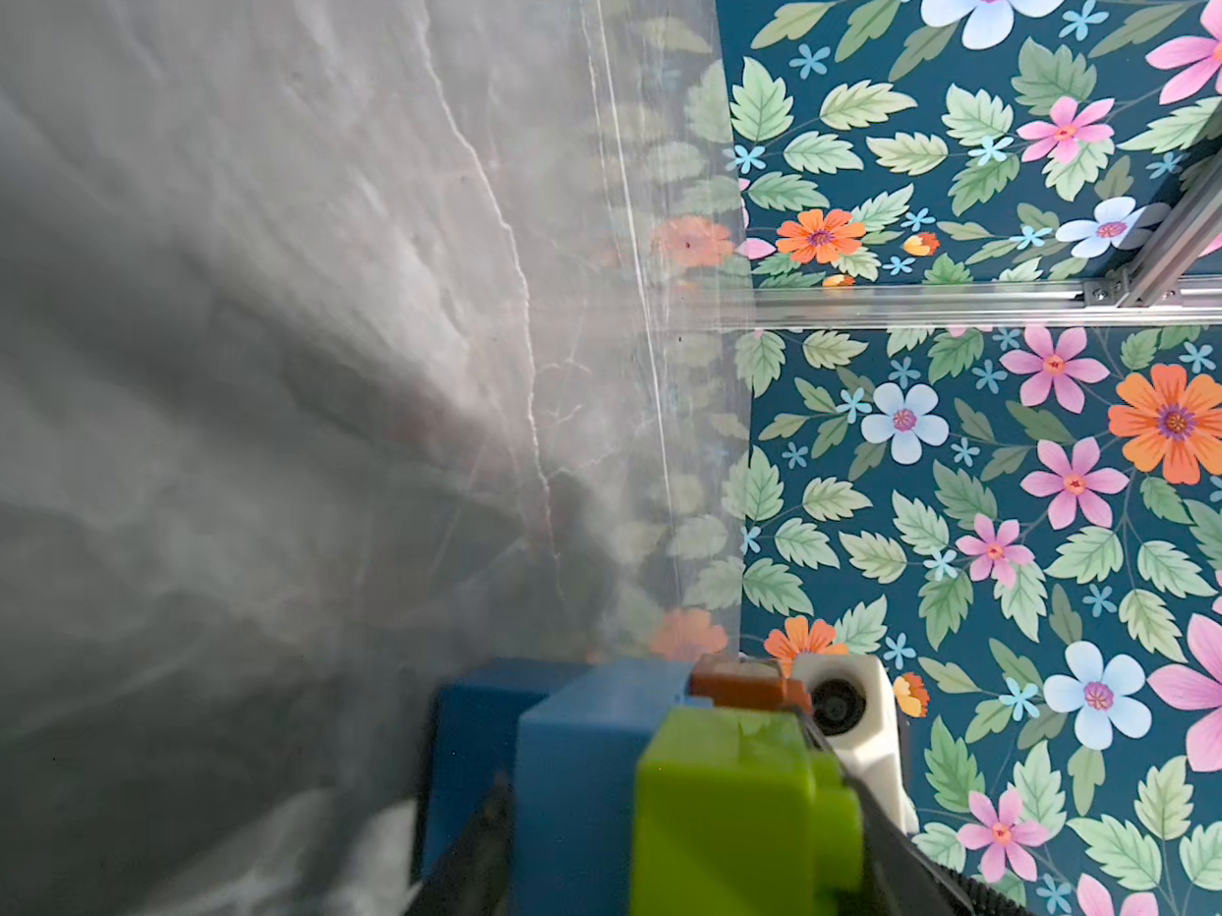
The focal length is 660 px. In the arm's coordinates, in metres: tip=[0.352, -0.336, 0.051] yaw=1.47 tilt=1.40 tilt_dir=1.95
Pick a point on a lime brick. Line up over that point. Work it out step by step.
Lime brick: pixel (738, 865)
Where the gripper would land: (441, 786)
Gap right in the picture ~ -0.028 m (measured parallel to the ground, though from here the point appears right of the landing spot)
Gap up in the picture ~ 0.011 m (measured parallel to the ground, though from here the point appears below the landing spot)
Picture right, in the arm's axes = (cos(yaw), sin(yaw)) = (cos(1.47), sin(1.47)) = (0.101, 0.995)
Picture up, in the arm's axes = (-sin(yaw), cos(yaw)) = (-0.995, 0.101)
Move = gap right * picture right + gap up * picture up = -0.028 * (0.101, 0.995) + 0.011 * (-0.995, 0.101) = (-0.014, -0.027) m
New position = tip + move = (0.352, -0.336) + (-0.014, -0.027) = (0.338, -0.363) m
Length of the move = sqrt((-0.014)**2 + (-0.027)**2) = 0.030 m
Lined up before moving (within 0.02 m)? 0.030 >= 0.02, so no
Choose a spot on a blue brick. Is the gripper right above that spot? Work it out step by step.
Blue brick: pixel (578, 827)
Where the gripper would land: (441, 786)
Gap right in the picture ~ -0.019 m (measured parallel to the ground, though from here the point appears right of the landing spot)
Gap up in the picture ~ 0.007 m (measured parallel to the ground, though from here the point appears below the landing spot)
Picture right, in the arm's axes = (cos(yaw), sin(yaw)) = (cos(1.47), sin(1.47)) = (0.101, 0.995)
Picture up, in the arm's axes = (-sin(yaw), cos(yaw)) = (-0.995, 0.101)
Move = gap right * picture right + gap up * picture up = -0.019 * (0.101, 0.995) + 0.007 * (-0.995, 0.101) = (-0.009, -0.018) m
New position = tip + move = (0.352, -0.336) + (-0.009, -0.018) = (0.343, -0.354) m
Length of the move = sqrt((-0.009)**2 + (-0.018)**2) = 0.02012 m
Lined up (within 0.02 m)? 0.02012 >= 0.02, so no
